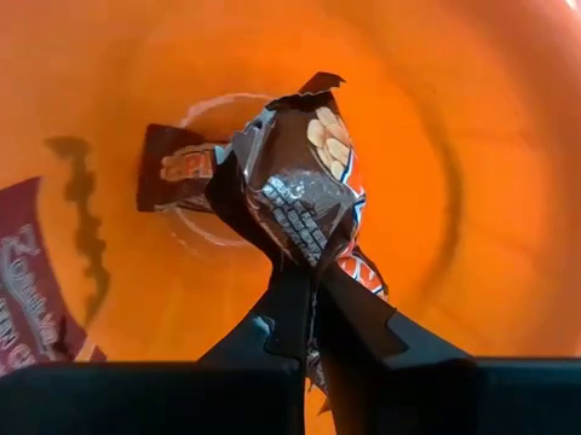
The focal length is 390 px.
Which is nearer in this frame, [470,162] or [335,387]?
[335,387]

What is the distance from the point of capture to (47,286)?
120 mm

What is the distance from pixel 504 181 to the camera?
109 millimetres

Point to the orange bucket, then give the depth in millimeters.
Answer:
(525, 157), 99 millimeters

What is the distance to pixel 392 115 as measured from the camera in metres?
0.13

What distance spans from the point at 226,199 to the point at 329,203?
0.096 ft

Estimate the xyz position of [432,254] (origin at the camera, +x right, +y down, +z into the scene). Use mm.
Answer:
(52, 13, 145)

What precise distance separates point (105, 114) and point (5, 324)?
0.238 feet

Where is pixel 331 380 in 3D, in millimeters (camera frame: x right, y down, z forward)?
(9, 36, 87)

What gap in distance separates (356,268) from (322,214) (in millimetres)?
24

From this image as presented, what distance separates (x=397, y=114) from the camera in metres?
0.13

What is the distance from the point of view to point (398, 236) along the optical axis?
0.16 meters

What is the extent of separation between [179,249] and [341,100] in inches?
4.13

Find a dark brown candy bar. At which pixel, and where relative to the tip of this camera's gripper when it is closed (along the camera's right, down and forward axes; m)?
(299,181), offset (-0.006, -0.026, -0.019)

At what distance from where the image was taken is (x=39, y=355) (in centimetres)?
11.1

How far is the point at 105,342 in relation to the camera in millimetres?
136

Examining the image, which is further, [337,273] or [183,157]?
[183,157]

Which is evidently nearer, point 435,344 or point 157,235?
point 435,344

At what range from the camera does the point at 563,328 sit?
0.10 metres
